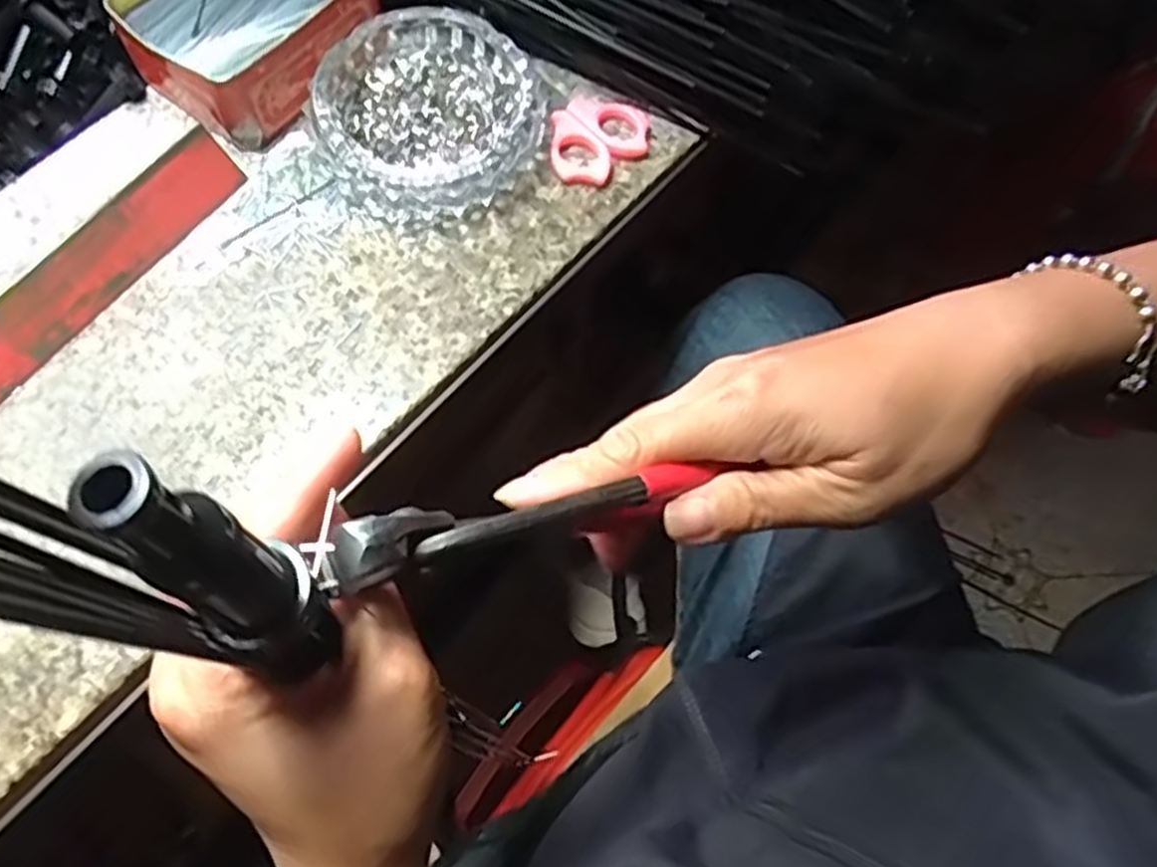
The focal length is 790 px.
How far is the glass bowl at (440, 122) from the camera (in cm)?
42.5
